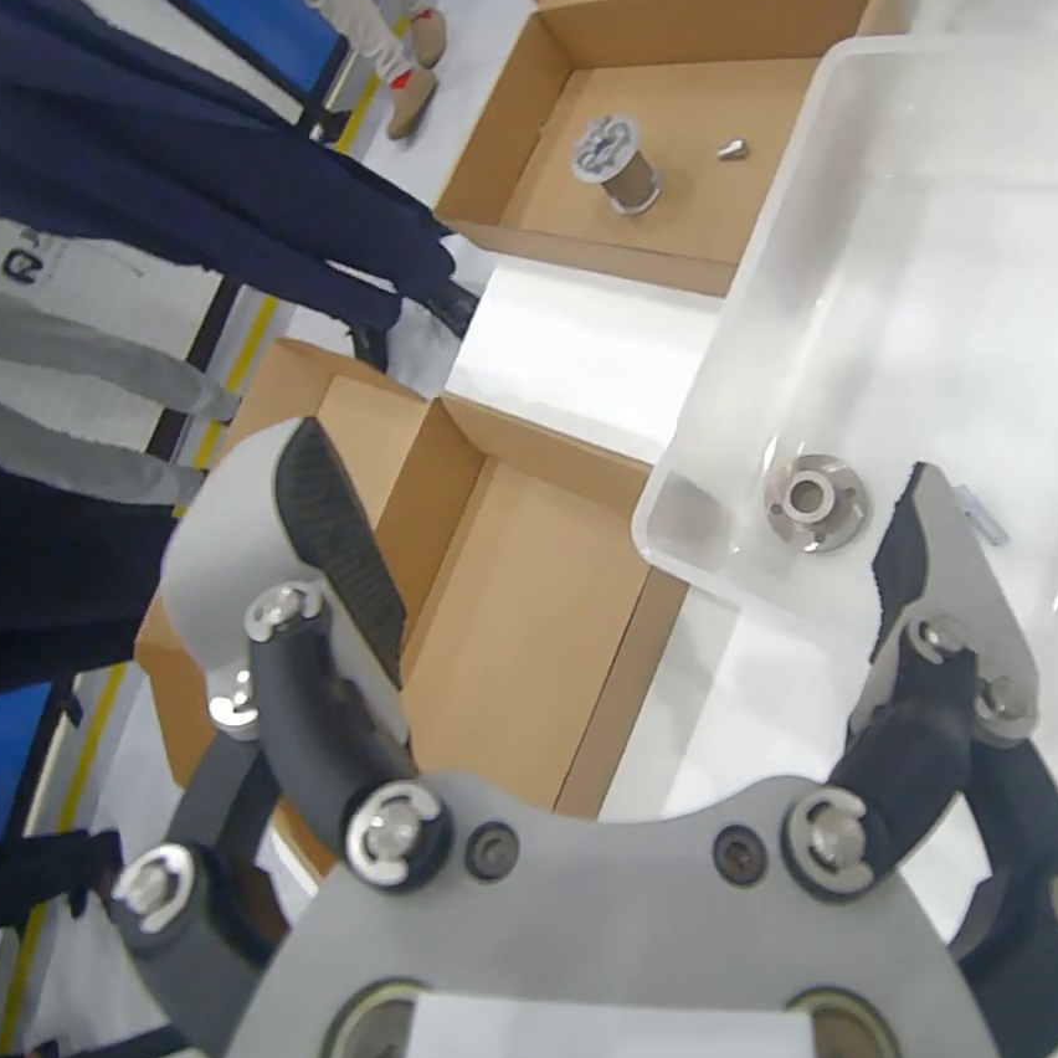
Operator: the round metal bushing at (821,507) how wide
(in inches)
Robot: 2.1 inches
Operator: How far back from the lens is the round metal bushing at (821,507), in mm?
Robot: 327 millimeters
